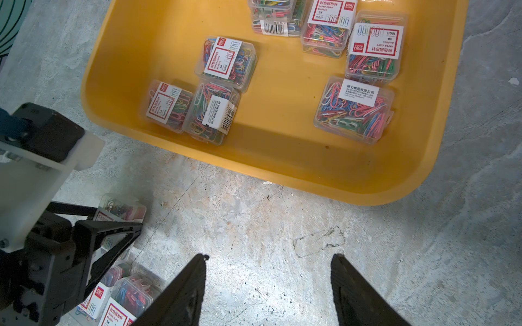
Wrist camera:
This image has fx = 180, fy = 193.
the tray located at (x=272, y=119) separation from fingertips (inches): 6.7
